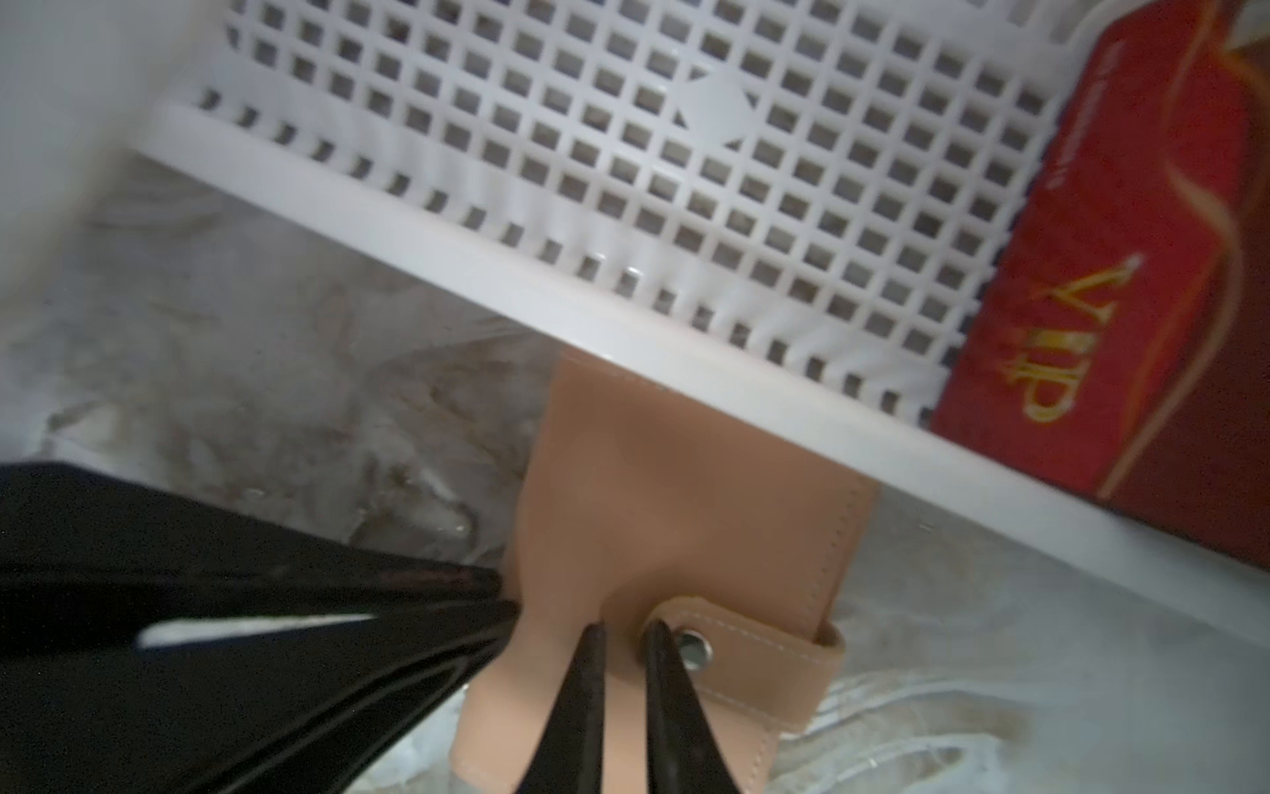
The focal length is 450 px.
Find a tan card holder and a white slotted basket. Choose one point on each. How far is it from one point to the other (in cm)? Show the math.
Tan card holder: at (681, 519), depth ≈ 9.8 cm
White slotted basket: at (685, 180), depth ≈ 10.0 cm
Difference across the image ≈ 7.1 cm
Depth difference = 10.0 - 9.8 = 0.2 cm
Distance = sqrt(difference across the image^2 + depth difference^2) = sqrt(7.1^2 + 0.2^2) = 7.1 cm
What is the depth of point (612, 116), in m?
0.10
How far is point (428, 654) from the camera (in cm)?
7.9
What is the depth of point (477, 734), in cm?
10.8
